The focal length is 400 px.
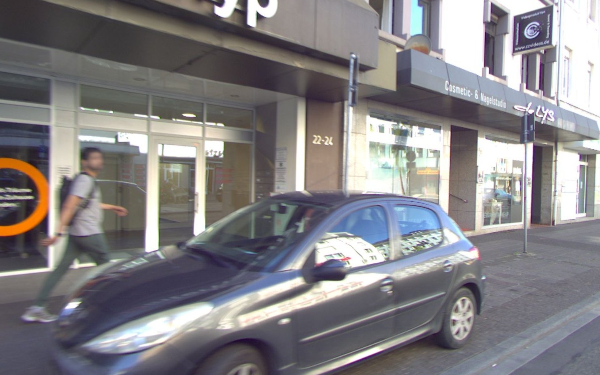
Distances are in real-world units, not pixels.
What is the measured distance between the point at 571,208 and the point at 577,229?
312 centimetres

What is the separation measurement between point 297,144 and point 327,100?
44.1 inches

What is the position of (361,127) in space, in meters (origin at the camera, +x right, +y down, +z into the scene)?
(1.30, -1.20, 8.43)

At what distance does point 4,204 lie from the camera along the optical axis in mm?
5970

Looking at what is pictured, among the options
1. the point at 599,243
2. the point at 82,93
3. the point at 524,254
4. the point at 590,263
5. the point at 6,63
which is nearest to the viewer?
the point at 6,63

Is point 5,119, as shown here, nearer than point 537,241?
Yes

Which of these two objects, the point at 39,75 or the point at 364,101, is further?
the point at 364,101

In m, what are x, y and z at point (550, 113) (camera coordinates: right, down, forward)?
(6.95, -1.97, 11.10)

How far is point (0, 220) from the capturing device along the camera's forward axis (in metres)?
5.92

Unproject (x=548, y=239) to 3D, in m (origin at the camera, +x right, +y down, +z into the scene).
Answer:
(6.80, 1.38, 10.94)

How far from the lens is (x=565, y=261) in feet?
26.4

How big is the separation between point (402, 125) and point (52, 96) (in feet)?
24.6

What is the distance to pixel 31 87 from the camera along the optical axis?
6.76 m

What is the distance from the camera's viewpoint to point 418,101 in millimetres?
9086

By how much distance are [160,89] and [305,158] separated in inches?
115

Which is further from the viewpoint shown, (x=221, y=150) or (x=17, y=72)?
(x=221, y=150)

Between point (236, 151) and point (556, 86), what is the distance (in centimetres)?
1258

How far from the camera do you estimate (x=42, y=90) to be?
6.83m

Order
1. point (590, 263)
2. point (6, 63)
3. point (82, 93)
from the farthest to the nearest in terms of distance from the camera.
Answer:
point (590, 263), point (82, 93), point (6, 63)

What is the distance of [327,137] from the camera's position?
793 centimetres

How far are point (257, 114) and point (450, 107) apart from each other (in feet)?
15.7

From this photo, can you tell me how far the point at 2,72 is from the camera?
6.16 metres

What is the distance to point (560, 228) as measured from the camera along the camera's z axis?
46.0 ft
